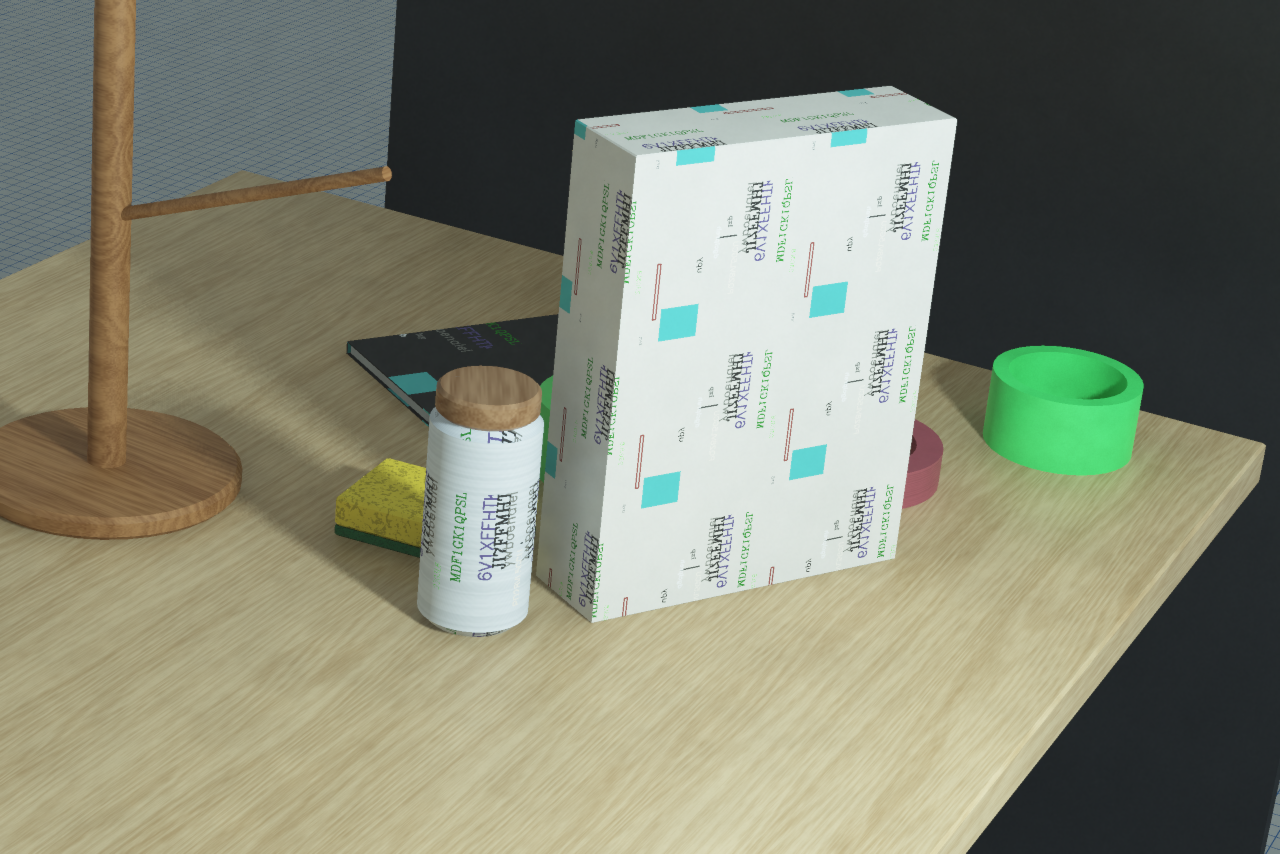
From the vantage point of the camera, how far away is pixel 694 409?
1579 millimetres

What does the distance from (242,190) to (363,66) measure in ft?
12.522

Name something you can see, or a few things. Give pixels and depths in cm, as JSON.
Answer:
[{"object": "jar", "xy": [480, 500], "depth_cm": 153.5}]

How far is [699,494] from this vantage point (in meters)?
1.605

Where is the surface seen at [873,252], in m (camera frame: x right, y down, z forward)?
(0.128, -0.096, 1.604)

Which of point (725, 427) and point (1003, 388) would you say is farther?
point (1003, 388)

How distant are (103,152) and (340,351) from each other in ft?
1.097

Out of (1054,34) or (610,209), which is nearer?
(610,209)

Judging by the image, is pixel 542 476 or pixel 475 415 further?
pixel 542 476

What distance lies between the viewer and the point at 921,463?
5.834 ft

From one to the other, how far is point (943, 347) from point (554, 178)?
0.353m

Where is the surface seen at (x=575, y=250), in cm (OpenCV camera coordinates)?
(-3.4, -9.4, 155.6)

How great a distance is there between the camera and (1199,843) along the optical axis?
231.1 cm

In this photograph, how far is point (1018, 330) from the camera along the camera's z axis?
87.97 inches

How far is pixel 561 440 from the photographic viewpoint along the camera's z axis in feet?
5.244

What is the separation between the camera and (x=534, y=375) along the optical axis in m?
1.885

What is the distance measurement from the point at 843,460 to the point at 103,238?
0.434 metres

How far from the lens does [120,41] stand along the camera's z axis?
158.8 cm
